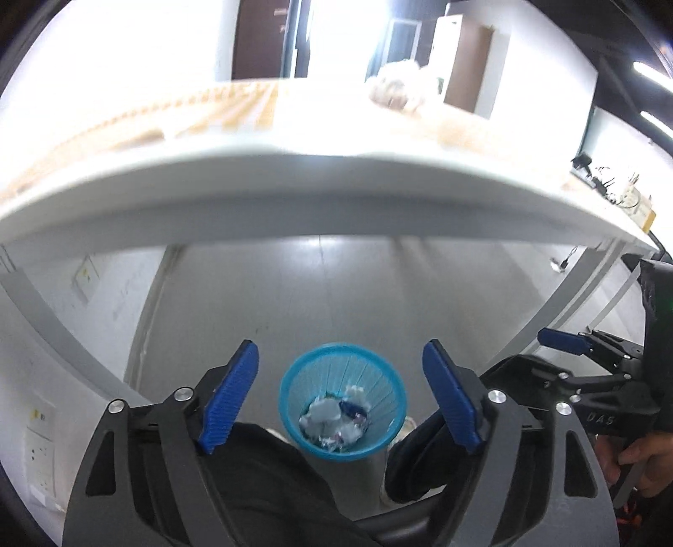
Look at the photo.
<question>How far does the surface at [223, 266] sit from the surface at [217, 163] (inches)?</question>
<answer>42.1 inches</answer>
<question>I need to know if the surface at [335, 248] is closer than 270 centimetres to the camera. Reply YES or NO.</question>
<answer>YES</answer>
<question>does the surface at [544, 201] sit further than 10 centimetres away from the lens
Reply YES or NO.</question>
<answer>YES</answer>
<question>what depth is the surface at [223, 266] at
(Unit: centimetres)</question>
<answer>106.0 centimetres</answer>
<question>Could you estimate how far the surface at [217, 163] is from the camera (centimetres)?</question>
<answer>9.7 centimetres</answer>
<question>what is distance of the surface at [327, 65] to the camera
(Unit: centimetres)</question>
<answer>267.4 centimetres</answer>
